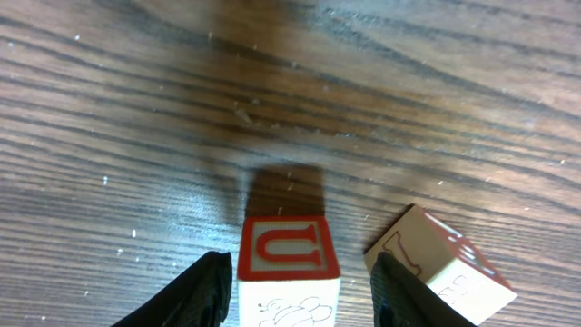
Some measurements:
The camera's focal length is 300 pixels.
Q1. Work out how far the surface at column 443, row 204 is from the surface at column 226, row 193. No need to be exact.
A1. About 3 inches.

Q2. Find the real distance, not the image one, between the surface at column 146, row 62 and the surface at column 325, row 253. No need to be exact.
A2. The distance is about 3 inches.

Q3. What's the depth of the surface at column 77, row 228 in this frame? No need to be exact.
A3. That's 4 inches.

